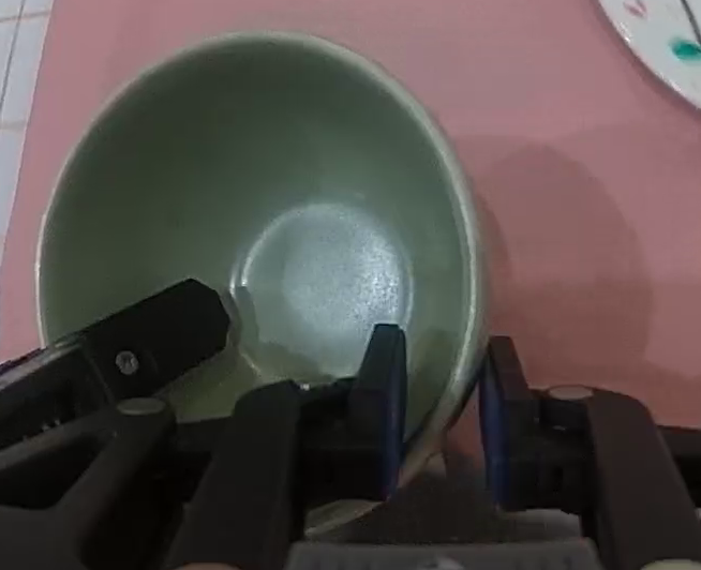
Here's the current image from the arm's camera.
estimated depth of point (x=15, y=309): 30.0 cm
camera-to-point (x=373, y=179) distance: 16.6 cm
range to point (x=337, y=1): 24.6 cm
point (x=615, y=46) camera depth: 20.7 cm
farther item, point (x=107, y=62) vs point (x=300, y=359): Point (x=107, y=62)
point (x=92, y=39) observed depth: 29.3 cm
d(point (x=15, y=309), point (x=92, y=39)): 11.0 cm
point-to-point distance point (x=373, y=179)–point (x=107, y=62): 16.8 cm
